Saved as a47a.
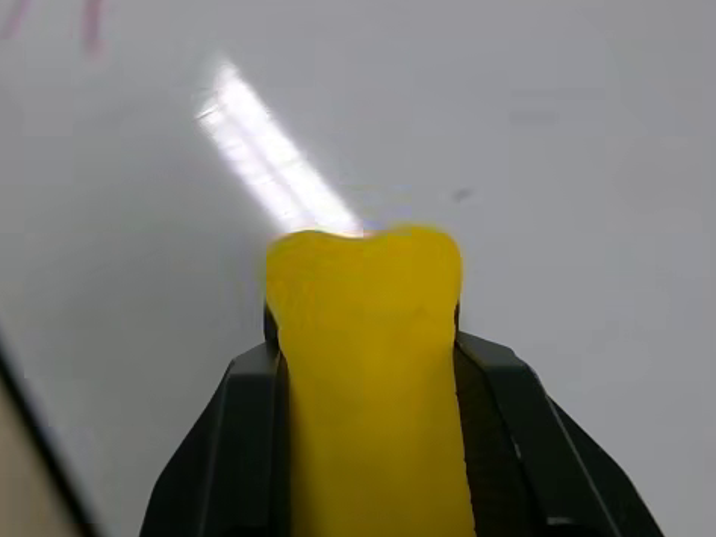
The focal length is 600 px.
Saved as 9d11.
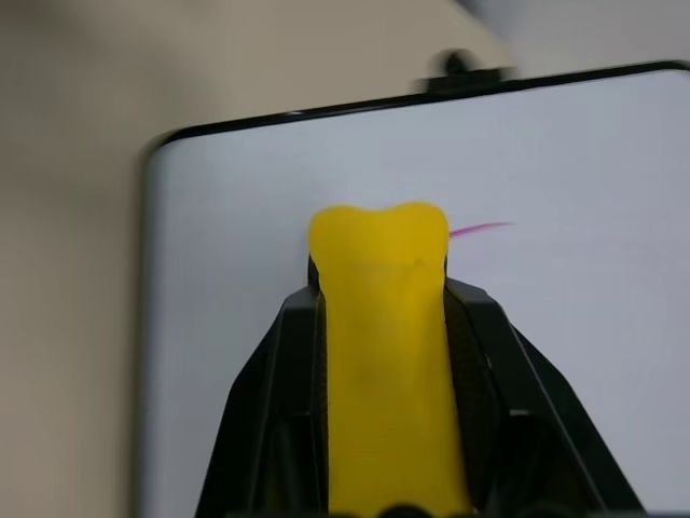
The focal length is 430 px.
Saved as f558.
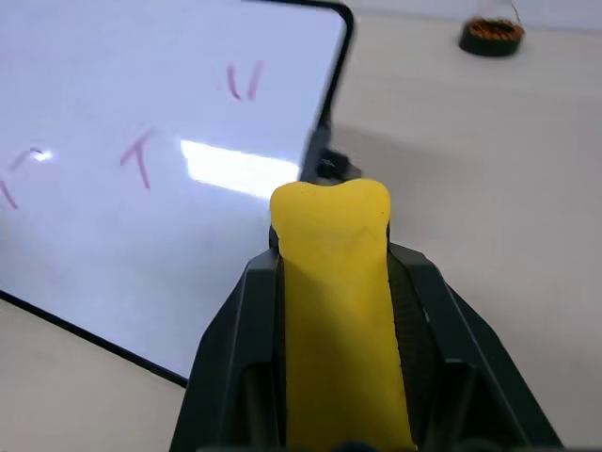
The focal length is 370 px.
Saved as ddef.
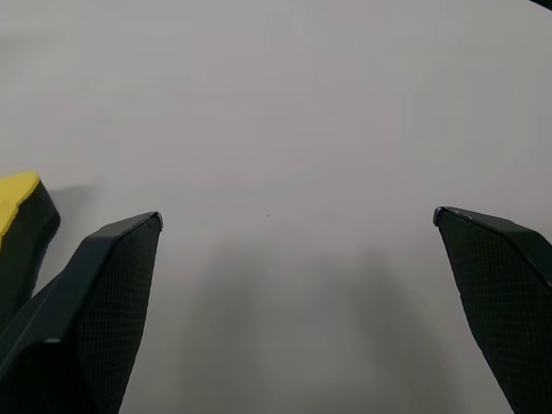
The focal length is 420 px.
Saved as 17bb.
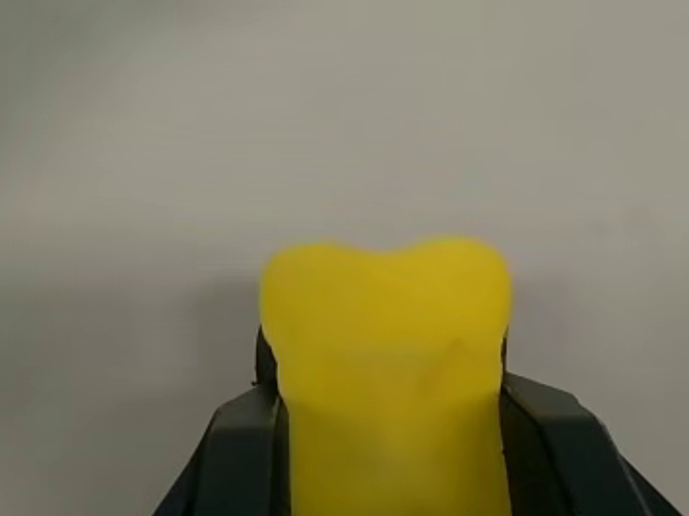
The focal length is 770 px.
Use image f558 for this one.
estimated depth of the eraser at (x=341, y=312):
3.4 inches
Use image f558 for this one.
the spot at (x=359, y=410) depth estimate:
3.1 inches
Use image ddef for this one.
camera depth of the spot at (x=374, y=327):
4.9 inches
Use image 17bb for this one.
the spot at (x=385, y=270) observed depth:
4.1 inches
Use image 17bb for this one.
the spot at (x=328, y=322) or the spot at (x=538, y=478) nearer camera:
the spot at (x=538, y=478)
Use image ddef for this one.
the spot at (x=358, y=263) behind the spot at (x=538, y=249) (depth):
2.5 inches
